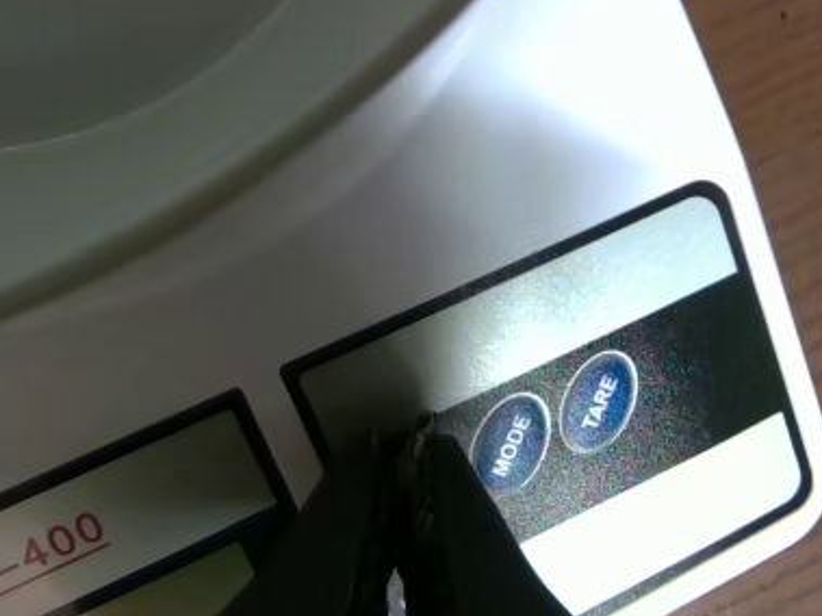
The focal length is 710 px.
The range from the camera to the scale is 10cm.
